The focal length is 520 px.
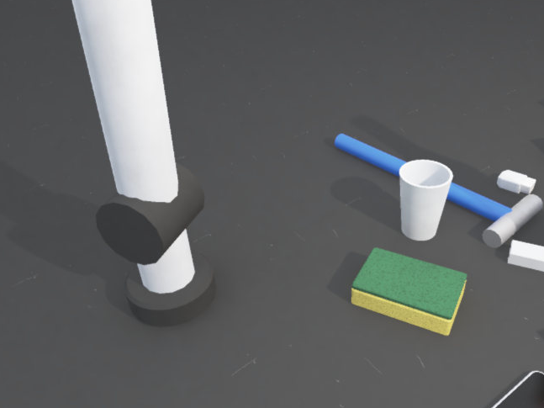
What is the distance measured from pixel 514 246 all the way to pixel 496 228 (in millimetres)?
33

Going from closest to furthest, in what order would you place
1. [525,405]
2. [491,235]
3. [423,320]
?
[525,405] < [423,320] < [491,235]

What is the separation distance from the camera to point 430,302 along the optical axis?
1.823 ft

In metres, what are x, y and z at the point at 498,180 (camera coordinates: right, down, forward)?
(0.340, -0.035, 0.770)

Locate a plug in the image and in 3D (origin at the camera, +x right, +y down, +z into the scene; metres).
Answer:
(515, 182), at (0.358, -0.032, 0.750)

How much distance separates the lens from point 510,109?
0.975 m

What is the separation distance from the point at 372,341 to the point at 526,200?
0.318 meters

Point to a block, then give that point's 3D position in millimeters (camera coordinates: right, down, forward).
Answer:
(538, 257), at (323, 65, 619)

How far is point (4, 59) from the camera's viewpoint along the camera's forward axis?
1.362 metres

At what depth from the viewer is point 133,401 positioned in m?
0.521

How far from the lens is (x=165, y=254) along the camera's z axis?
56.0 centimetres

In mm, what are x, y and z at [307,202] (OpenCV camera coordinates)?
(53, -3, 774)

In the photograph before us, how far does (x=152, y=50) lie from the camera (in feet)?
1.467

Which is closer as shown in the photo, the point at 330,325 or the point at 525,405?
the point at 525,405

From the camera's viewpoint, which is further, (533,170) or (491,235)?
(533,170)

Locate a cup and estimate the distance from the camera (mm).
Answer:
[423,198], 638 mm

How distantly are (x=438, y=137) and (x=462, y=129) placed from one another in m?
0.055

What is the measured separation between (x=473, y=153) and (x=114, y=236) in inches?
23.59

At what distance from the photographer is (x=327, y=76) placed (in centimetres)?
115.4

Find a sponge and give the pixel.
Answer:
(409, 290)

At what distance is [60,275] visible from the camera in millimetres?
680
